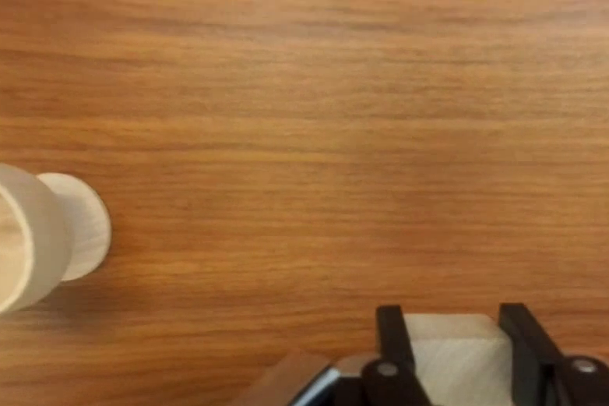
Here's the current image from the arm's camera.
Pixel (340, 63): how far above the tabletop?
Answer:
It's 0.0cm up.
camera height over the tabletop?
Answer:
The camera is at 22.6cm.
